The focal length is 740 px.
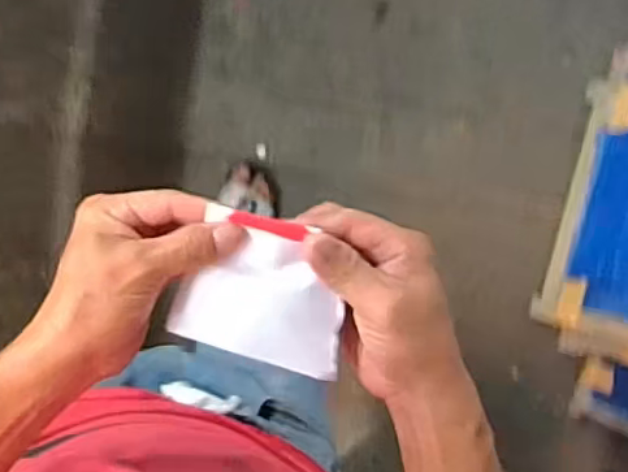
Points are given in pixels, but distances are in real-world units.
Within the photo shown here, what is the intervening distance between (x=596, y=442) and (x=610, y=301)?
0.290 meters

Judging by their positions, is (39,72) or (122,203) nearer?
(122,203)

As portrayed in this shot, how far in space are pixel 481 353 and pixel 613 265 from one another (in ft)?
1.036

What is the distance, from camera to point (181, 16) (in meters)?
1.360

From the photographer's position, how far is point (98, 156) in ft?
4.356

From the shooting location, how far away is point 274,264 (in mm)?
433

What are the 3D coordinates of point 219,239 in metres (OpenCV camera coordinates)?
(-0.054, 0.002, 0.421)

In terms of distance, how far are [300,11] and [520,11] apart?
42.8 centimetres

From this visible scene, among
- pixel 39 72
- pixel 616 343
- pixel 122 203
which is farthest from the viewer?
pixel 616 343

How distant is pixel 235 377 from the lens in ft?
2.327

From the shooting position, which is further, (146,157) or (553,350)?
(553,350)

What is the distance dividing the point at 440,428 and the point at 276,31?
110.3 cm

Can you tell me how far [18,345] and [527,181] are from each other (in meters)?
1.268

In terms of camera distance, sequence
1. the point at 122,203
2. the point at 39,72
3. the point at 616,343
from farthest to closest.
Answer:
1. the point at 616,343
2. the point at 39,72
3. the point at 122,203

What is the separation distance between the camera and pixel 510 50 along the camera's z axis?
1.489 meters

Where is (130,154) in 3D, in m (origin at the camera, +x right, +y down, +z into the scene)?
(-0.337, -0.150, 1.337)

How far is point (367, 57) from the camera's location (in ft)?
4.760

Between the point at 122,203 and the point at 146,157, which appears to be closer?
the point at 122,203

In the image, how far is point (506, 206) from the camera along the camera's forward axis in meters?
1.514

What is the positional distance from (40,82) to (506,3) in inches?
35.24

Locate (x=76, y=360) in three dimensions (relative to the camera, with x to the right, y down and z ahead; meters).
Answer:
(-0.131, 0.069, 0.396)

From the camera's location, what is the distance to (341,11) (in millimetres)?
1444

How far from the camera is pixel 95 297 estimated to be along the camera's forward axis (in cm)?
39.1
